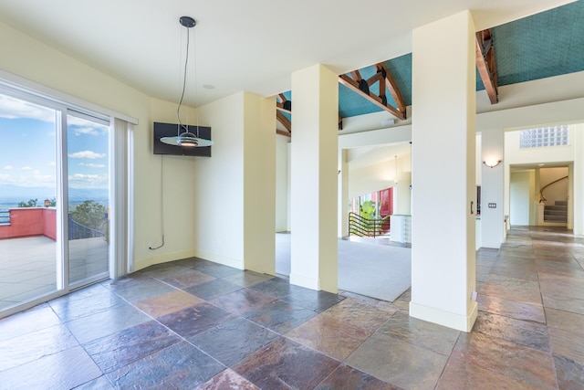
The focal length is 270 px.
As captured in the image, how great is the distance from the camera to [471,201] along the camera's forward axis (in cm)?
262

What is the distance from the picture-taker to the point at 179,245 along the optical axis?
5.20 m

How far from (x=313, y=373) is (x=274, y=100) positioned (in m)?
4.24

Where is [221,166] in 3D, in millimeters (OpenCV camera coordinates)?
(-1251, -501, 4820)

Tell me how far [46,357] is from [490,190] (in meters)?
8.17

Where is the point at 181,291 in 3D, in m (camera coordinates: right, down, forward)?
(-1.44, 1.26, 3.54)

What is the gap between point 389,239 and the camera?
380 inches

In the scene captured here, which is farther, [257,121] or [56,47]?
[257,121]

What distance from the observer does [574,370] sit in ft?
6.49

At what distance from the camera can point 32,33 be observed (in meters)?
2.86

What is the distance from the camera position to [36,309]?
2994 mm

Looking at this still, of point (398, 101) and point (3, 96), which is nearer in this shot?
point (3, 96)

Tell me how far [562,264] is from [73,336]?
7.27 metres

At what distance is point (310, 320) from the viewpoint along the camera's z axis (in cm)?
275

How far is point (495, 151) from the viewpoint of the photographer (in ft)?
21.1

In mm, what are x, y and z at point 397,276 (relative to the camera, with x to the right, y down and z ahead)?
(1934, 1491, 5000)

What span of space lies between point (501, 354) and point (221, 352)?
7.31 ft

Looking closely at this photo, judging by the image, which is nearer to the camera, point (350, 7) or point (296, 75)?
point (350, 7)

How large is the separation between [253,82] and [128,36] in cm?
170

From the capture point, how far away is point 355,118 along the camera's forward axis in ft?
27.9

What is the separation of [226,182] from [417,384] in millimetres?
3820

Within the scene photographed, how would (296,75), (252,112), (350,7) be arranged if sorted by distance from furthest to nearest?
(252,112) > (296,75) > (350,7)

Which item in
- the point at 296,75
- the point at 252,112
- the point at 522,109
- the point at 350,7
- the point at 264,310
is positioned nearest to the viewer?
the point at 350,7
